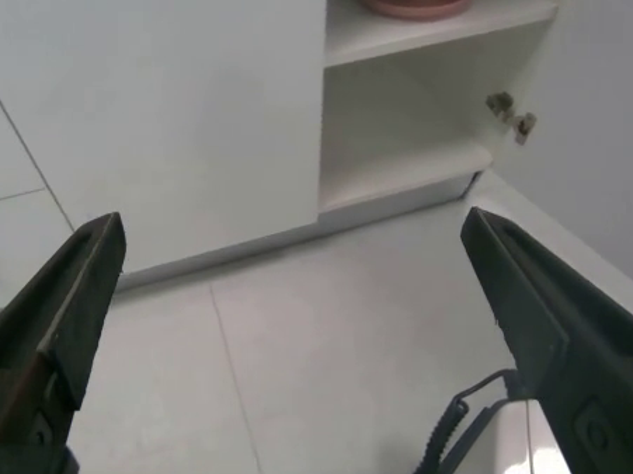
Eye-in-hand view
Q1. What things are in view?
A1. White cabinet, reddish dish, door hinge, tiled floor, black cable, white object, gripper fingers

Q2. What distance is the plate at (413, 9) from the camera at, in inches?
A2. 25.6 inches

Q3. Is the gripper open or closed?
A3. The gripper is open.

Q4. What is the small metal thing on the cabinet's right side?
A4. A door hinge

